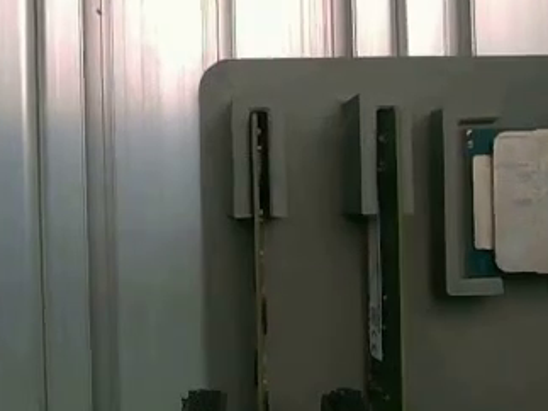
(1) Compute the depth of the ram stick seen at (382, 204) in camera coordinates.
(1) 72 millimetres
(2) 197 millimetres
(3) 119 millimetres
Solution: 2
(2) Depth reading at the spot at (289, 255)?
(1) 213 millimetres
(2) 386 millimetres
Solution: 1
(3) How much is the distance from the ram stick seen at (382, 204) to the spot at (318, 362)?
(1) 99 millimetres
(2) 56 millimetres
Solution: 2
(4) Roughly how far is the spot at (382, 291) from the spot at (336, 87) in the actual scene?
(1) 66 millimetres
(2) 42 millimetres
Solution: 1
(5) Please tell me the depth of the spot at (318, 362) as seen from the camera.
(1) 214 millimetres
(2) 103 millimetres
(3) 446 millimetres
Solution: 1
